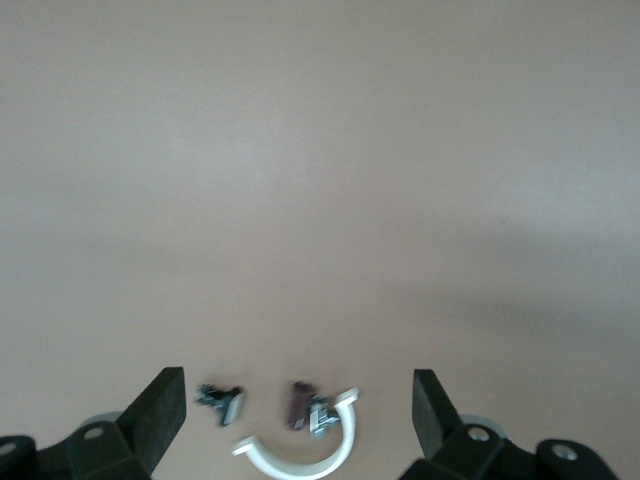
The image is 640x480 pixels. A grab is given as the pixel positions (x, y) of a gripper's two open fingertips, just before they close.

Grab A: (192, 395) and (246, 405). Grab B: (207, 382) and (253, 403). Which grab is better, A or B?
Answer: A

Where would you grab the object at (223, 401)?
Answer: [[221, 430], [225, 375]]

